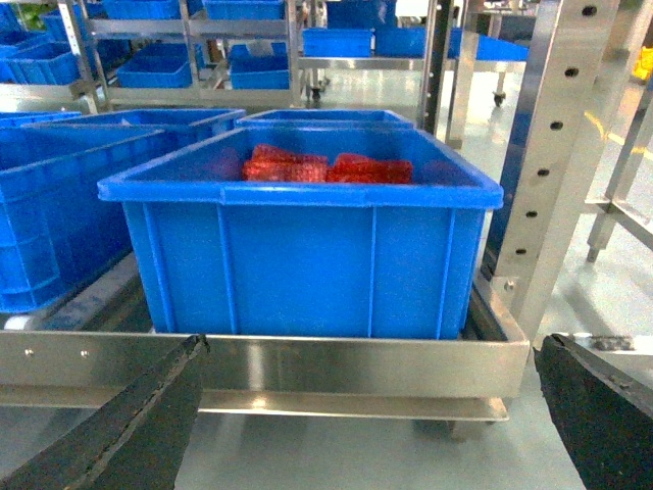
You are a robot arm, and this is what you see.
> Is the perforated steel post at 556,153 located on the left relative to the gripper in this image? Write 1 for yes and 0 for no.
0
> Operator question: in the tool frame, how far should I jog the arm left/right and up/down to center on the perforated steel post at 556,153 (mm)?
right 214 millimeters; down 51 millimeters
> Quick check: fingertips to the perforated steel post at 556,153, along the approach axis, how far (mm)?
342 millimeters
